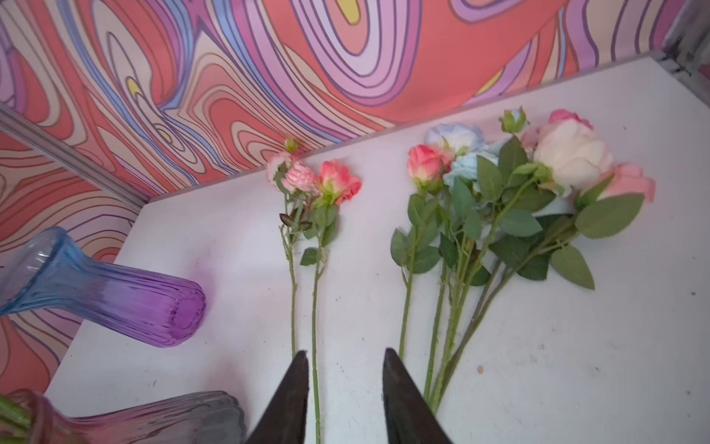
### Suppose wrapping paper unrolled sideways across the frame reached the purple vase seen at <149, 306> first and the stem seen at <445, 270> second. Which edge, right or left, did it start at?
left

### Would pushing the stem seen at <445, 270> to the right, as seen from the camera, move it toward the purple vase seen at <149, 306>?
no

